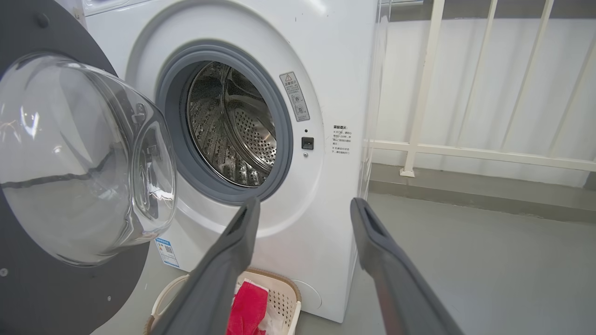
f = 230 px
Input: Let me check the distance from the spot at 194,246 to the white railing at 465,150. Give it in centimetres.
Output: 116.3 centimetres
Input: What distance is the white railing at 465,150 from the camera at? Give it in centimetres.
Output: 102.6 centimetres
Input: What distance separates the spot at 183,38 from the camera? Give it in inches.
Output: 16.5 inches
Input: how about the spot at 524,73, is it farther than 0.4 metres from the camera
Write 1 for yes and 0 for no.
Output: 1
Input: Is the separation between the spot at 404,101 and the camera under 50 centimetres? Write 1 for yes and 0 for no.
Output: 0
